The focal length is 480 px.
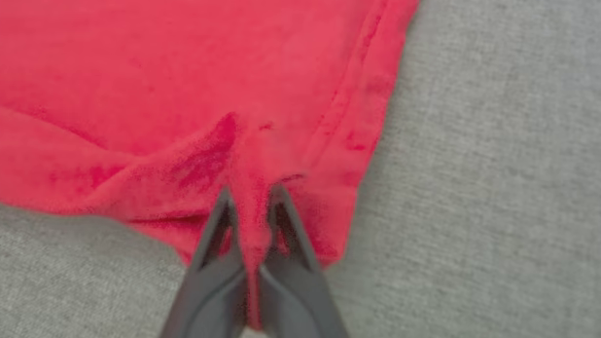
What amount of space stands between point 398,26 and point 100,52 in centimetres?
11.4

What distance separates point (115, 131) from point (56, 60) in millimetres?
42

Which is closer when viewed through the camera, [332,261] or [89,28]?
[332,261]

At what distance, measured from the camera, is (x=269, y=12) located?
0.616 ft

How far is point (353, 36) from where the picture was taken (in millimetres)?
183

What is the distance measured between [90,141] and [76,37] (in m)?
0.049

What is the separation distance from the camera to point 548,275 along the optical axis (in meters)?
0.148

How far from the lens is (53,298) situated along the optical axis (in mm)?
143

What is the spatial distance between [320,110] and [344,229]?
0.043 metres

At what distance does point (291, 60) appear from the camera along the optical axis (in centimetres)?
17.5

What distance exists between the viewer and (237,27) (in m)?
0.184

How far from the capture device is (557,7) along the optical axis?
193 mm

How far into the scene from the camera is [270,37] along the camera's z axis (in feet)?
0.593

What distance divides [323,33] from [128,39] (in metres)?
0.076

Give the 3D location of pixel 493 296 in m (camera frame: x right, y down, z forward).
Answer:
(0.056, 0.037, 0.145)

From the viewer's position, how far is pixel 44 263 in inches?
5.81

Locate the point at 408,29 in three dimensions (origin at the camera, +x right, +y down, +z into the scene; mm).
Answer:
(40, -53, 185)

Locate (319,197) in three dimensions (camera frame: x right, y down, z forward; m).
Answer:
(0.006, 0.009, 0.152)

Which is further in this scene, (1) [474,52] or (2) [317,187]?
(1) [474,52]

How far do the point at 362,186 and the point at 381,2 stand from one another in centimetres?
7.9
